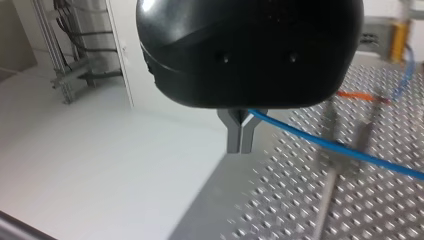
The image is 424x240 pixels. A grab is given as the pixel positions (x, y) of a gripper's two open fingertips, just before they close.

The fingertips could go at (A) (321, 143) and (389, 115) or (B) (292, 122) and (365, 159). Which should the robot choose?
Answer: A

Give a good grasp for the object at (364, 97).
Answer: [[341, 141], [356, 117]]

